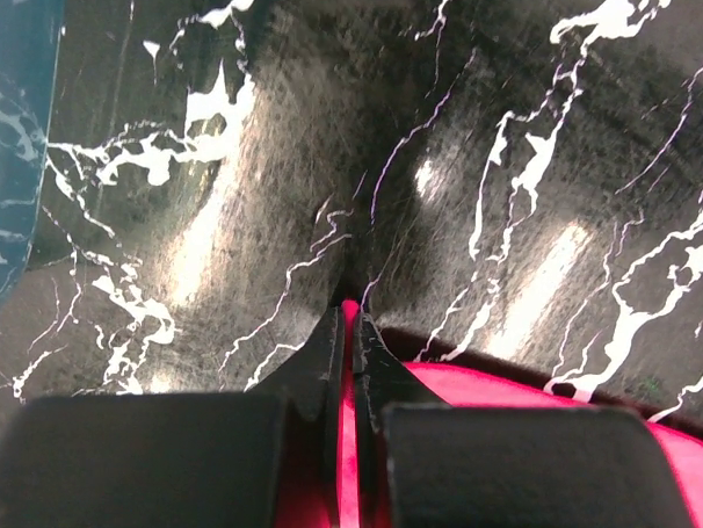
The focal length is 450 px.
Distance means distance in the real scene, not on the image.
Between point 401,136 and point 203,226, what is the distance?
6.5cm

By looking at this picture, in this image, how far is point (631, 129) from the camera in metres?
0.12

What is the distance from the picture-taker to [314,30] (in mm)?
115

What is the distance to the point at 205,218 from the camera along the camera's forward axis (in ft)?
0.45

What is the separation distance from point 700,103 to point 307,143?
0.355 ft

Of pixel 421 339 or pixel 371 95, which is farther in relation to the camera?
pixel 421 339

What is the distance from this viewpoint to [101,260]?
144 mm

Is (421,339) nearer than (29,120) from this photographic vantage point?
No

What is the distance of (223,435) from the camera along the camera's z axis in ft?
0.13

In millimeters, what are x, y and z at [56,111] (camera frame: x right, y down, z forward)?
(-81, -42, 124)

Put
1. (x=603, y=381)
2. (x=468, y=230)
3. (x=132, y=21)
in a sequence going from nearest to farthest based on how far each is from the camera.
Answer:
1. (x=132, y=21)
2. (x=468, y=230)
3. (x=603, y=381)

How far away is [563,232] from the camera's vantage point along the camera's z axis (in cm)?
13.8

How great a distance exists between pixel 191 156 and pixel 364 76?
0.05m

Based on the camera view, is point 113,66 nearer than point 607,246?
Yes

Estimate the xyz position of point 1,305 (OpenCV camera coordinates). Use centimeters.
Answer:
(-11.7, 1.4, 15.1)

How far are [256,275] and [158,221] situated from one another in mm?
34

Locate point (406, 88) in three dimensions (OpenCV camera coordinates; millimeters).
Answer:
(15, -47, 121)

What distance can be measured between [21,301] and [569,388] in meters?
0.19

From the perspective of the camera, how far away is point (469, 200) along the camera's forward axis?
0.440ft

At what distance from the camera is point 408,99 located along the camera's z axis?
0.401 feet

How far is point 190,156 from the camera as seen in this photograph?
0.424 feet

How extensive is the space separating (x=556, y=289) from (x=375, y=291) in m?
0.06

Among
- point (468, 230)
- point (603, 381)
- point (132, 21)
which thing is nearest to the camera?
point (132, 21)
